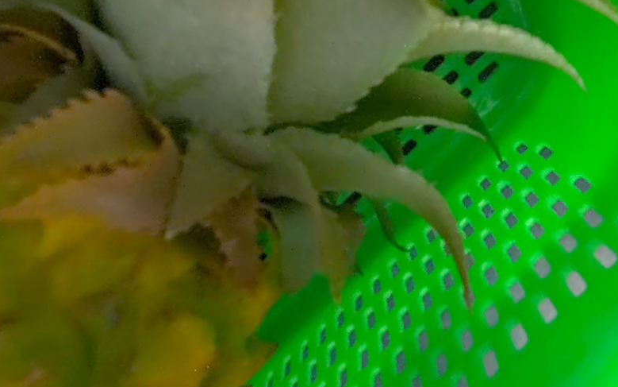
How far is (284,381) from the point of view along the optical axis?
0.15m

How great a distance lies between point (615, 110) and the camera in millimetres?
107

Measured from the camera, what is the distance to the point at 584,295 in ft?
0.31

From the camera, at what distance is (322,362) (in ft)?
0.47

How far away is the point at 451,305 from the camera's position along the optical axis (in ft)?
0.40

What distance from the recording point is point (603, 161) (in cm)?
10.7

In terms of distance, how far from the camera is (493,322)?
0.11 metres

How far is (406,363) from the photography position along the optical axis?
0.12 meters

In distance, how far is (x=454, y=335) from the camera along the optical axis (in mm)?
115

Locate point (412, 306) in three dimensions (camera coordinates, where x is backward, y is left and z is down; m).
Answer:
(-0.131, -0.026, 0.026)
